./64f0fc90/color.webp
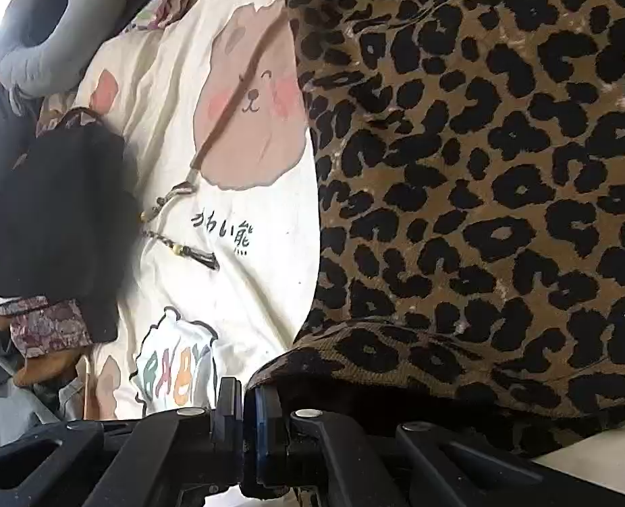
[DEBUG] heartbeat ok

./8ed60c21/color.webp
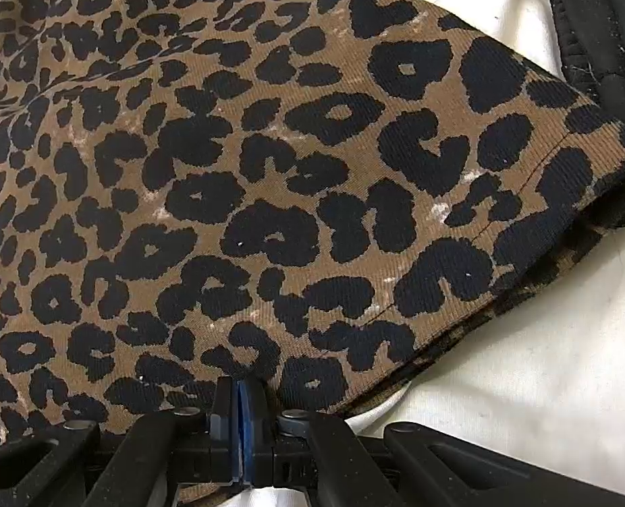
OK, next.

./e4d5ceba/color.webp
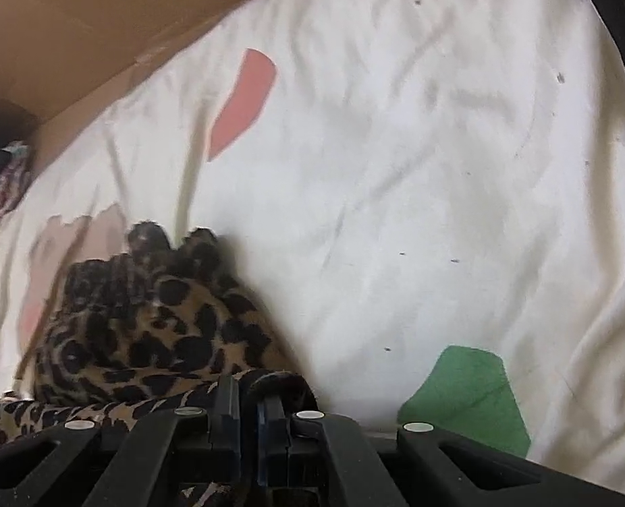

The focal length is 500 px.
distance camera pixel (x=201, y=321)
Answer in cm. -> 24.9
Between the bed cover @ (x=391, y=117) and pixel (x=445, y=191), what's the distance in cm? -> 5.3
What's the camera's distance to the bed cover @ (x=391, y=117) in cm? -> 23.7
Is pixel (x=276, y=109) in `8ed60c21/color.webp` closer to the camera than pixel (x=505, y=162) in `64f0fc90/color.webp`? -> yes
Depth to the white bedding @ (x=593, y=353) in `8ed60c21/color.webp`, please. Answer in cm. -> 13.0
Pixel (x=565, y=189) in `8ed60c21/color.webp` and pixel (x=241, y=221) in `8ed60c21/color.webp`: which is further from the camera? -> pixel (x=241, y=221) in `8ed60c21/color.webp`
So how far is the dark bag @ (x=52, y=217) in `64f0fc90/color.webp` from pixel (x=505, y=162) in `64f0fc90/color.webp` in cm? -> 51.2
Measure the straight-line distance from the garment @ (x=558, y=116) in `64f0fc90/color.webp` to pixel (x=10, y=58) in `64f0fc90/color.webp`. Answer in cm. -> 83.6
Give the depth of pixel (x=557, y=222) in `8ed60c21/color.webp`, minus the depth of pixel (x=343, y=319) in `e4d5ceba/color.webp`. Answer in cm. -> -10.3
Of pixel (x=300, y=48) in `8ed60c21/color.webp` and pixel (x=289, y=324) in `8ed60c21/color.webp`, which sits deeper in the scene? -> pixel (x=300, y=48) in `8ed60c21/color.webp`
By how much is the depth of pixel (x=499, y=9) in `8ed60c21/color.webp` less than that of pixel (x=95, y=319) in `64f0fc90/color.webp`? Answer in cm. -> 38.9
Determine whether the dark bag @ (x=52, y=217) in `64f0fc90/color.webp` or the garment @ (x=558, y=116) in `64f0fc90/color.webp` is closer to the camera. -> garment
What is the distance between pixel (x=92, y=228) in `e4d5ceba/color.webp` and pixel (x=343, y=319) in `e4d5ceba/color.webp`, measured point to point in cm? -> 29.2
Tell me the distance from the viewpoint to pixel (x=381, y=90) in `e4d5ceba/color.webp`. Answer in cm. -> 24.6
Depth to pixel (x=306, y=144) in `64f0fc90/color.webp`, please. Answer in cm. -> 35.5
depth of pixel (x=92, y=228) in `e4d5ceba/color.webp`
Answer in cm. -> 41.8
